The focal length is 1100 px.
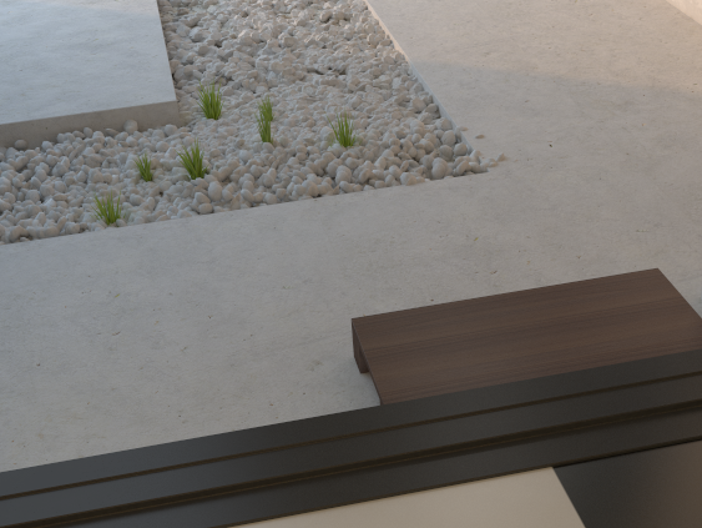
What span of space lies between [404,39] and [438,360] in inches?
86.1

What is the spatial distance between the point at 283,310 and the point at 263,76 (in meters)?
1.52

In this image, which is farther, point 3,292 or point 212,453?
point 3,292

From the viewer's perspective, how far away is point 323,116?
3.61 metres

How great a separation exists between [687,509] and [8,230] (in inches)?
80.7

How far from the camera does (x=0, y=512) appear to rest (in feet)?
6.01

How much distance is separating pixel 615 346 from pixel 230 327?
34.7 inches

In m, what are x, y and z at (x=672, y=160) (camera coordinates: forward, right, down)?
(3.16, 0.91, -0.29)

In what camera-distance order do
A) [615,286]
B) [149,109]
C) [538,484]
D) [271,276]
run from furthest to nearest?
[149,109] → [271,276] → [615,286] → [538,484]

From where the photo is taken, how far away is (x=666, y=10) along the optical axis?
4.24 meters

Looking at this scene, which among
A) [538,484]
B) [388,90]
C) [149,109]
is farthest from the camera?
[388,90]

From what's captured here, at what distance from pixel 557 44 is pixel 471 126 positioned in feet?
2.50

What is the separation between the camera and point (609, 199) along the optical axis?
2.98m

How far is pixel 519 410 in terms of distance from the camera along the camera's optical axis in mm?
1984

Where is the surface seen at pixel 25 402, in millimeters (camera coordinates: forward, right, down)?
(2349, -699, 297)

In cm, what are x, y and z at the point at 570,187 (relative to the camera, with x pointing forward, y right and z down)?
(305, 60, -21)

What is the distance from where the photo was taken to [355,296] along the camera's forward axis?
2636 mm

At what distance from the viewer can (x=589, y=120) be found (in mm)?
3427

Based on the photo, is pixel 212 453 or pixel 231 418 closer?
pixel 212 453

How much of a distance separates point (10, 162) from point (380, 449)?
1942 mm

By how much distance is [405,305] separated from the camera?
2.59 m

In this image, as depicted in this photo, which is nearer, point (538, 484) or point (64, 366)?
point (538, 484)

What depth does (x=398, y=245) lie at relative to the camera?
2835 mm
